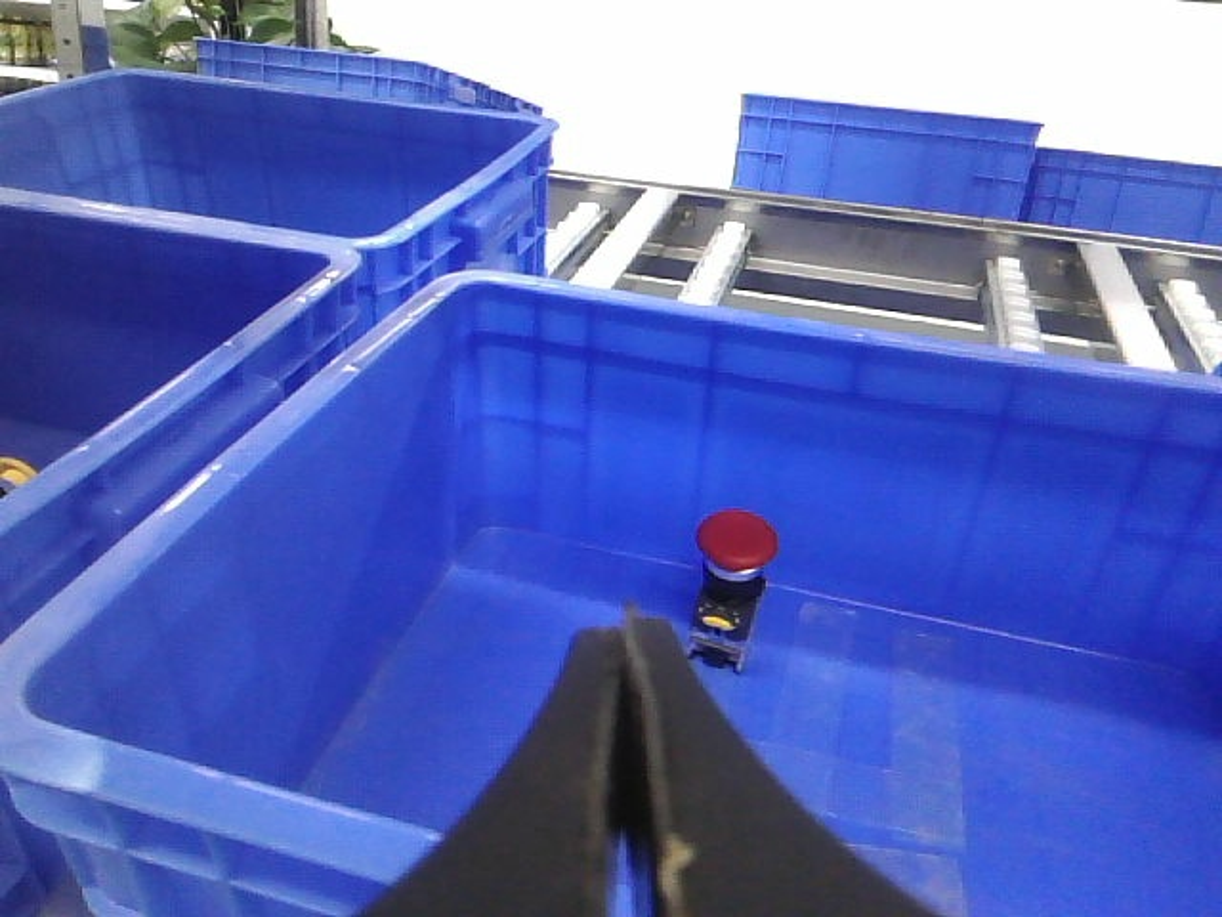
How wide does the red-capped button measure?
Answer: Approximately 3.6 cm.
how long is the thing, the blue box located at column 923, row 161
Answer: Approximately 32.2 cm.
how far away is the red-capped button from the camera in this shot
Answer: Approximately 41.9 cm.
